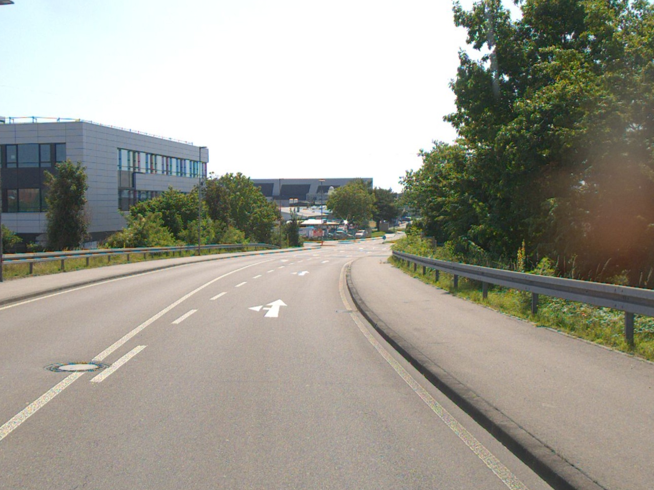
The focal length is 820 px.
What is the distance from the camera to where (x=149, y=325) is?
13.8 m

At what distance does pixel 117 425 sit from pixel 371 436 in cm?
204

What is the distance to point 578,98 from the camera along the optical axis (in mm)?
19970

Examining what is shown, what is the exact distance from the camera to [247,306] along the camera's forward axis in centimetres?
1831

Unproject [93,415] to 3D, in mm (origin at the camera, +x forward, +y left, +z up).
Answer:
(6859, 1986, -1384)

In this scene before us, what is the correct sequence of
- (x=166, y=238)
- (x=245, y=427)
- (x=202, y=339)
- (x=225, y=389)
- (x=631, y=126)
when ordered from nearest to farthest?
(x=245, y=427)
(x=225, y=389)
(x=202, y=339)
(x=631, y=126)
(x=166, y=238)

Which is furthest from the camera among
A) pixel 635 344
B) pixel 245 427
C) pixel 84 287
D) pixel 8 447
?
pixel 84 287

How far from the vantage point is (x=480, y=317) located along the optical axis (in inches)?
572

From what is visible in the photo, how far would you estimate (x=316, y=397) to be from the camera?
7930 millimetres

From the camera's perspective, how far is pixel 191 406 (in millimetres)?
7388

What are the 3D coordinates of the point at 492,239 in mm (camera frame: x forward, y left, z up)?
(26425, -5254, 163)

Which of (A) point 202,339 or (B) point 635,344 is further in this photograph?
(A) point 202,339

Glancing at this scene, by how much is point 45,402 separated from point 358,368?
3884mm

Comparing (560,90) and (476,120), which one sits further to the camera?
(476,120)

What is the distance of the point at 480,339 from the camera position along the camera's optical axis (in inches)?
457

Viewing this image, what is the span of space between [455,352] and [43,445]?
19.4ft

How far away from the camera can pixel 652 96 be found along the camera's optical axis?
18.1 metres

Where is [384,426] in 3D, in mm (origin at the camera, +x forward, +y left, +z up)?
(6795, -475, -1426)

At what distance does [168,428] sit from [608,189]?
52.7ft

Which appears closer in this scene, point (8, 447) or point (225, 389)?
point (8, 447)

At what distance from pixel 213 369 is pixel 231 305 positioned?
345 inches

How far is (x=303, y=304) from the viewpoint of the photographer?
63.2 ft

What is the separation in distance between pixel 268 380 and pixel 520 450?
351 cm
